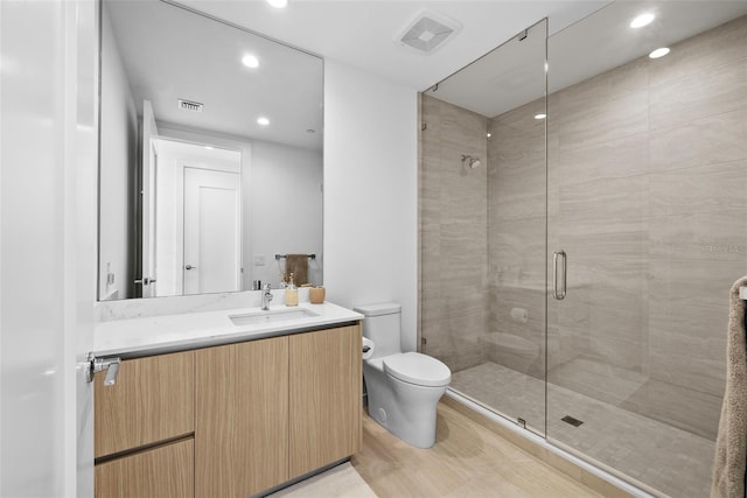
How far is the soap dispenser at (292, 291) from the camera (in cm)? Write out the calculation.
Edges: (291, 273), (291, 306)
True size: about 21.2 cm
Size in the image = 306 - 273 = 33 px
Focal length: about 320 px
Distance from the camera = focal length * true size / size in the image = 320 * 21.2 / 33 = 205.6 cm
